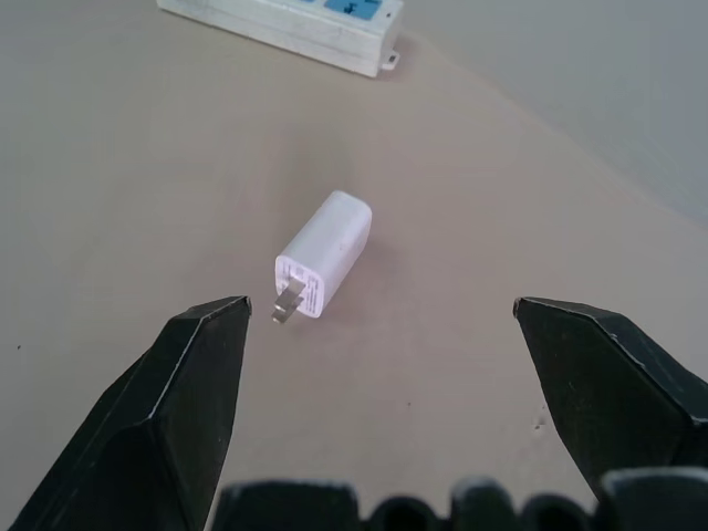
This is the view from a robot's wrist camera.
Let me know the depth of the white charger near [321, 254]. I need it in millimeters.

190 mm.

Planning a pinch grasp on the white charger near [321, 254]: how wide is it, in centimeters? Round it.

3 cm.

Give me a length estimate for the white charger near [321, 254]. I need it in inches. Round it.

3 in.

